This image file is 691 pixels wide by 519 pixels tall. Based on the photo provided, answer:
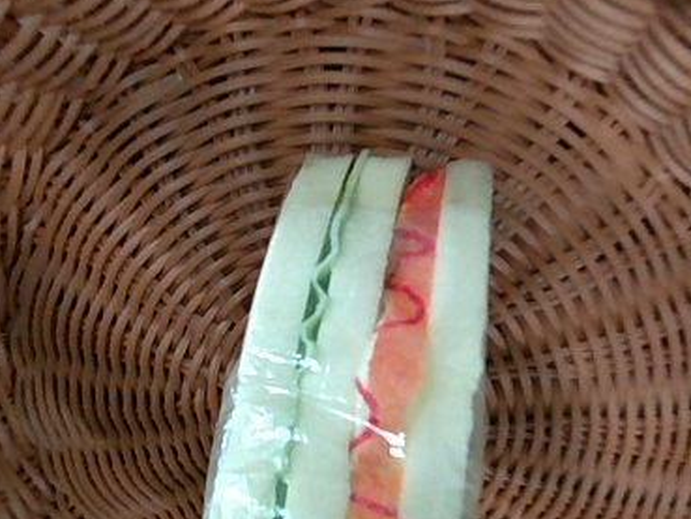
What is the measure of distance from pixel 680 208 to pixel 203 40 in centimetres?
13.0

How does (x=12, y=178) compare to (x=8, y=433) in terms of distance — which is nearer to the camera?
(x=12, y=178)

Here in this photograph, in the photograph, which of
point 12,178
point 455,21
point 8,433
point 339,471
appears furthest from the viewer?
point 8,433

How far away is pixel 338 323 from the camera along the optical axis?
0.149 meters

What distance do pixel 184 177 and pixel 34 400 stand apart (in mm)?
95

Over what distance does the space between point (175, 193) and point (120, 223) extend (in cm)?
1.9

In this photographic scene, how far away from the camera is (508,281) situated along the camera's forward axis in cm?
19.9

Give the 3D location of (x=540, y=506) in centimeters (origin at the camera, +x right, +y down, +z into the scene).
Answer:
(5.9, 7.5, 21.4)

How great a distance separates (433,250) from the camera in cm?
15.8

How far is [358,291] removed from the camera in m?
0.152

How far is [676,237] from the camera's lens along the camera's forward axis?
7.38 inches

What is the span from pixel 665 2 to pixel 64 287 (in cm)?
17.6

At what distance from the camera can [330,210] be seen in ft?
0.542

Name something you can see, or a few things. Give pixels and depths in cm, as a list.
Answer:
- sandwich [347,467]: 13.9 cm

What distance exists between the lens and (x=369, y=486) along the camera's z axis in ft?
0.453

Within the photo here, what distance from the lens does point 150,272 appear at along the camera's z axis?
215 mm

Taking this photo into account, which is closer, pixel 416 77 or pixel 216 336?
pixel 416 77

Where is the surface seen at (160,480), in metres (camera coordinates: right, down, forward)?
(-0.062, 0.073, 0.236)
